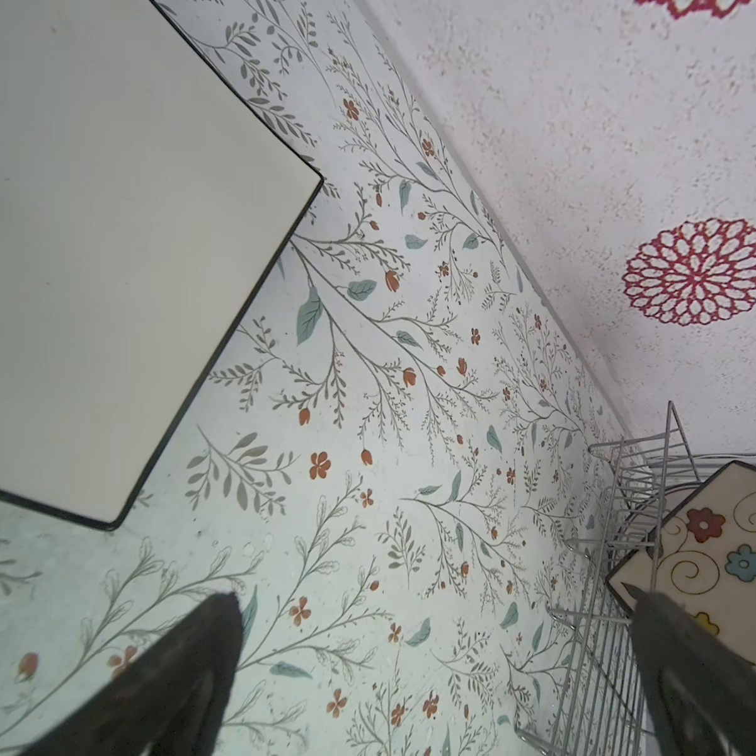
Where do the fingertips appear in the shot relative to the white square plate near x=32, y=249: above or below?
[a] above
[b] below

[b] below

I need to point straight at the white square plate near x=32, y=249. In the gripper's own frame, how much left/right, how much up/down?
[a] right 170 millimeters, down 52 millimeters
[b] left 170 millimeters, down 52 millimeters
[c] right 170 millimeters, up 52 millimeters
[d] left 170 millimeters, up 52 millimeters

[d] left 170 millimeters, up 52 millimeters

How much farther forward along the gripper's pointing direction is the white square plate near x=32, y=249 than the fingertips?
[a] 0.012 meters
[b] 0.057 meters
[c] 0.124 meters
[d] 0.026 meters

[c] 0.124 meters

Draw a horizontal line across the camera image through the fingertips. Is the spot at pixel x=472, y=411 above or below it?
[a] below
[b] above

[b] above

